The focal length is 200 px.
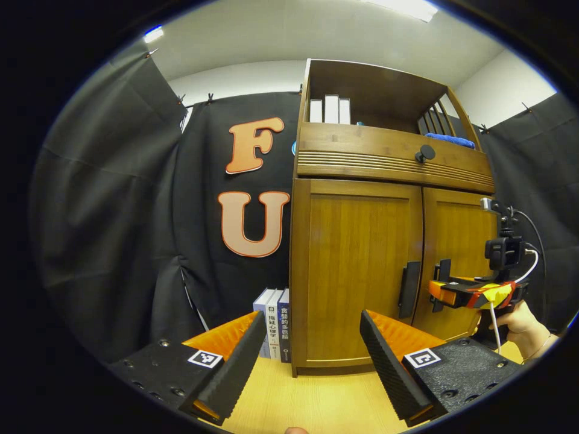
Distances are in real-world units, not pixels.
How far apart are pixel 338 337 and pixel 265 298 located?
0.856ft

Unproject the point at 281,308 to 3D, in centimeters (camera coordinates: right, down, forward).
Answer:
(-2.7, 27.4, 46.1)

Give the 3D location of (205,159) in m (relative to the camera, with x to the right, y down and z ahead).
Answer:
(-0.425, -0.321, 0.859)

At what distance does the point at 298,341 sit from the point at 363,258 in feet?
0.836

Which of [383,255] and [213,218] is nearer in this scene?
[383,255]

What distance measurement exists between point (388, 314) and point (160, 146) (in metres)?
1.096

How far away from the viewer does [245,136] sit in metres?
0.840

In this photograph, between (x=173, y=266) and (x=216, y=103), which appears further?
(x=216, y=103)

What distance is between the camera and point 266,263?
2.639ft

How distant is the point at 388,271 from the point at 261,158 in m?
0.715

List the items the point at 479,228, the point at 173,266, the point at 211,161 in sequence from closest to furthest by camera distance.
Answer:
the point at 479,228
the point at 173,266
the point at 211,161

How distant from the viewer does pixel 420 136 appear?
359 mm

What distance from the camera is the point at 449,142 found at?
13.55 inches

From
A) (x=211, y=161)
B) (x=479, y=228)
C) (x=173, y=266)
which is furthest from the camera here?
(x=211, y=161)

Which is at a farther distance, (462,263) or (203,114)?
(203,114)

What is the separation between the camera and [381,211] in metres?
0.351

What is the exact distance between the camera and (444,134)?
0.514 metres

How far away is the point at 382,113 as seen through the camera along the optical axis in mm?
742

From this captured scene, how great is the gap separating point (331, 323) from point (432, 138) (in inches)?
22.09

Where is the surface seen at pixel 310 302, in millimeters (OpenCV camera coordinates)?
(37, 194, 347)

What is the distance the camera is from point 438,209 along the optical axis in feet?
1.085

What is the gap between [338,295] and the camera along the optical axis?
1.130ft

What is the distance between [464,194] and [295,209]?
41.4 centimetres
